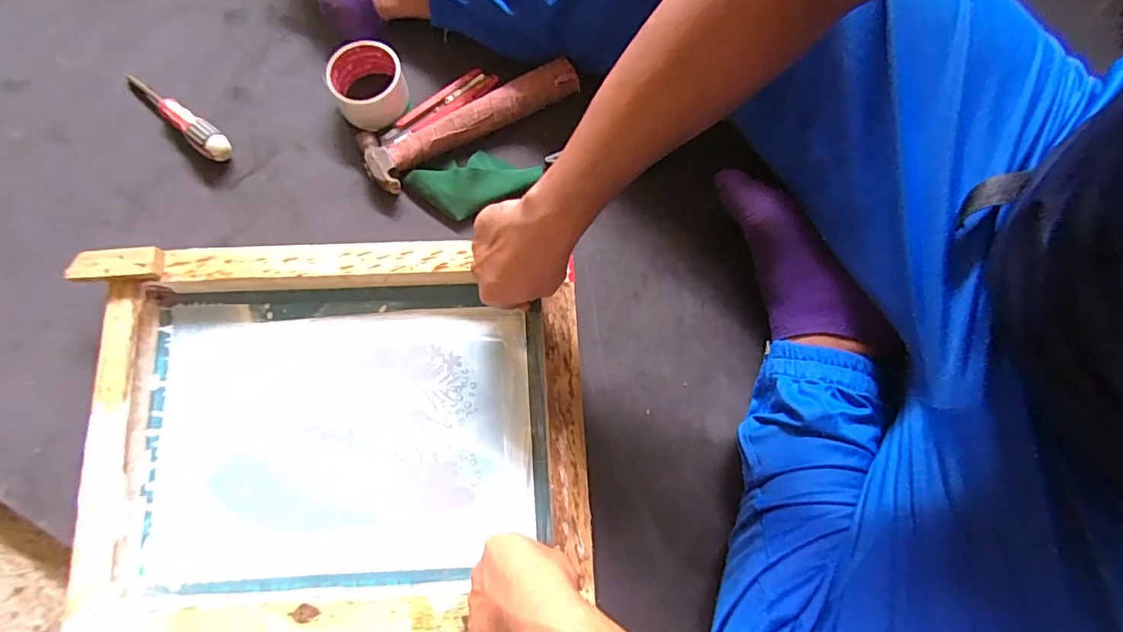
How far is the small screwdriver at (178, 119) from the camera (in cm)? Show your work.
Edge pixels: (126, 75), (231, 159)
Physical size parallel to the image plane ≈ 15.5 cm
Size in the image = √((231 − 126)² + (159 − 75)²) = 134 px
Focal length ≈ 530 px
Depth = focal length × physical size ÷ size in the image = 530 × 15.5 ÷ 134 = 61.3 cm
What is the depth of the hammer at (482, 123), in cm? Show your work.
Edge pixels: (368, 172), (566, 59)
Physical size parallel to the image plane ≈ 26.4 cm
Size in the image = √((566 − 368)² + (172 − 59)²) = 228 px
Depth = focal length × physical size ÷ size in the image = 530 × 26.4 ÷ 228 = 61.4 cm
